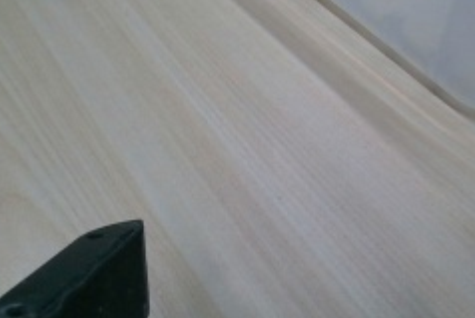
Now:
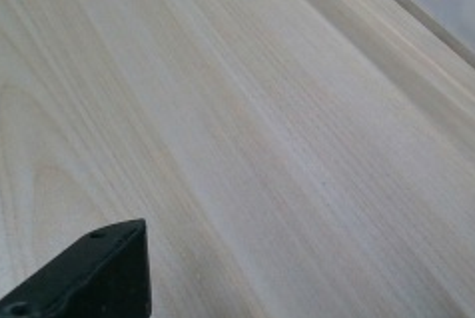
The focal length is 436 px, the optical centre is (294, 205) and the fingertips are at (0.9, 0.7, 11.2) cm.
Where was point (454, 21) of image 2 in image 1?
[398, 39]
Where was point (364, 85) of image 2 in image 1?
[316, 102]
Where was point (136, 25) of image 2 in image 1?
[96, 54]
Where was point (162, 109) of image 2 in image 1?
[122, 134]
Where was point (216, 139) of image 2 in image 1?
[176, 160]
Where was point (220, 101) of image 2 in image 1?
[179, 124]
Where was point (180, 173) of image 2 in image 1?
[141, 194]
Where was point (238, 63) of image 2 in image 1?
[196, 87]
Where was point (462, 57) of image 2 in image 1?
[408, 72]
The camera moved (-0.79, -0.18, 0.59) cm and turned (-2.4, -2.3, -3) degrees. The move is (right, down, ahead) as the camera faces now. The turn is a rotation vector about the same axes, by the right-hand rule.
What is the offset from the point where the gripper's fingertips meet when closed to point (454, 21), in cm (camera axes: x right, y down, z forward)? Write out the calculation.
Same point in image 1: (398, 39)
Lens distortion: small
Without the rotation = (398, 39) rotated by (2.4, 2.3, 3) degrees = (428, 22)
Shift in x = 428 − 454 = -26 px
Pixels from centre = 428 − 294 = 134 px
Depth = (focal length × move right − pixels from centre × move ahead) / shift = (436 × (-0.79) − 134 × 0.59) / (-26) = (-344.44 − 79.06) / (-26) = -423.5 / (-26) = 16.3 cm
Right of the camera = (x − centre x) × depth / focal length = (454 − 294) × 16.3 / 436 = 6.0 cm
Down from the camera = (y − centre y) × depth / focal length = (21 − 205) × 16.3 / 436 = -6.9 cm
Offset = (right, down, depth) − fingertips = (6.0, -6.9, 16.3) − (0.9, 0.7, 11.2) = (5.1, -7.6, 5.1) cm
Between the fingers? no
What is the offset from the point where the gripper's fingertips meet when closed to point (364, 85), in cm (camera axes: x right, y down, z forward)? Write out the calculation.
Same point in image 1: (316, 102)
Lens distortion: small
Without the rotation = (316, 102) rotated by (2.4, 2.3, 3) degrees = (340, 84)
Shift in x = 340 − 364 = -24 px
Pixels from centre = 340 − 294 = 46 px
Depth = (focal length × move right − pixels from centre × move ahead) / shift = (436 × (-0.79) − 46 × 0.59) / (-24) = (-344.44 − 27.14) / (-24) = -371.58 / (-24) = 15.5 cm
Right of the camera = (x − centre x) × depth / focal length = (364 − 294) × 15.5 / 436 = 2.5 cm
Down from the camera = (y − centre y) × depth / focal length = (85 − 205) × 15.5 / 436 = -4.3 cm
Offset = (right, down, depth) − fingertips = (2.5, -4.3, 15.5) − (0.9, 0.7, 11.2) = (1.6, -5.0, 4.3) cm
Between the fingers? no
